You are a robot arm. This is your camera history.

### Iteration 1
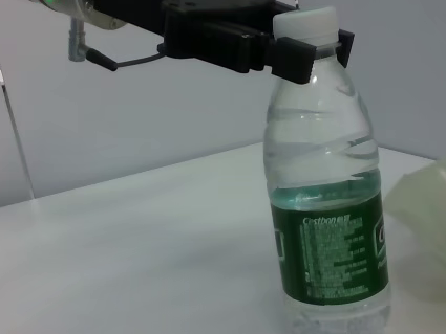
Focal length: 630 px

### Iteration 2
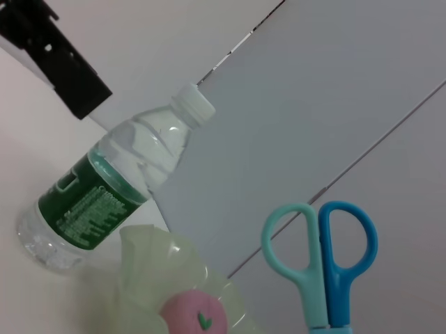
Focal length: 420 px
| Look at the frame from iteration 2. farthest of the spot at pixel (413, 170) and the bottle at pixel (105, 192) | the spot at pixel (413, 170) |
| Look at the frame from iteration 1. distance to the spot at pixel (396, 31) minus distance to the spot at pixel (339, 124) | 0.379 m |
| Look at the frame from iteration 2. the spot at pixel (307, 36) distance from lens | 0.695 m |
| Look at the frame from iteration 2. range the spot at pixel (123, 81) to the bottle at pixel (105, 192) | 0.490 m |
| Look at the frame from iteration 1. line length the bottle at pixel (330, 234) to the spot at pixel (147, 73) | 0.537 m |
